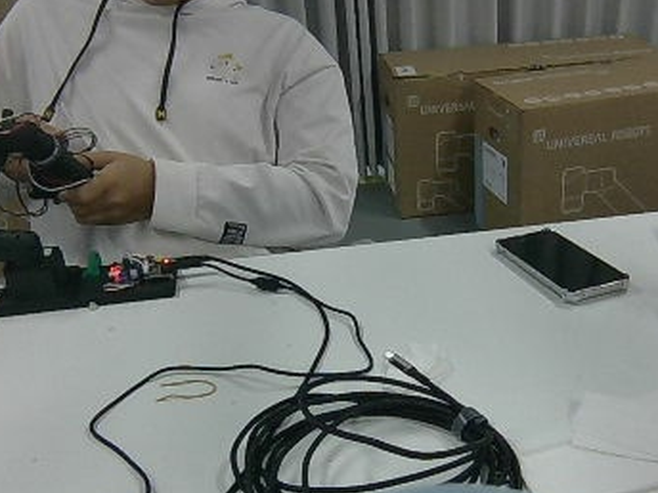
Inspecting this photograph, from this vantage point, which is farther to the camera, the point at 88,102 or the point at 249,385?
the point at 88,102

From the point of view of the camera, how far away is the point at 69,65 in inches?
51.41

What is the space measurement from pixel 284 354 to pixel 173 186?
40.8 centimetres

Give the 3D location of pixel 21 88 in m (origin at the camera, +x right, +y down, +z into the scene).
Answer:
(-0.442, -0.226, 1.337)

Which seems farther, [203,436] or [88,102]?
[88,102]

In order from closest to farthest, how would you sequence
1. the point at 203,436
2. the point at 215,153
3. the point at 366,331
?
the point at 203,436 → the point at 366,331 → the point at 215,153

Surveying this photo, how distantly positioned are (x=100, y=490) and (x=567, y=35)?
9.553 feet

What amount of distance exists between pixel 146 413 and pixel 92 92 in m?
0.644

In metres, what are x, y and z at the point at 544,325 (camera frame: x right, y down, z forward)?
(0.213, 0.078, 0.868)

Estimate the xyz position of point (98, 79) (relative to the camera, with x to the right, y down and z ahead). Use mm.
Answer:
(-323, -234, 1298)

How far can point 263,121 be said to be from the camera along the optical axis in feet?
4.306

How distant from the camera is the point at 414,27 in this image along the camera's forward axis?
10.468 feet

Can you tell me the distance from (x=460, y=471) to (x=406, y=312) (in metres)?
0.266

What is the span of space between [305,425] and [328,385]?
0.243ft

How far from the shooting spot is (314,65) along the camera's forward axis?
53.58 inches

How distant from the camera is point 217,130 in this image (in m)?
1.280

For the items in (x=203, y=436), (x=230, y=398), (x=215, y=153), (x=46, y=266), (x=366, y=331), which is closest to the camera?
(x=203, y=436)

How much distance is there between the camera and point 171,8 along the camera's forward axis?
131.5 centimetres

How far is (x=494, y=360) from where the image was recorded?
81.7 cm

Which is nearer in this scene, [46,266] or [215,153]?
[46,266]

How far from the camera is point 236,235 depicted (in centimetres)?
122.6

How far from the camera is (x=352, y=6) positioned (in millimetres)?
3125

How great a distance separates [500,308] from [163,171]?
51.4cm
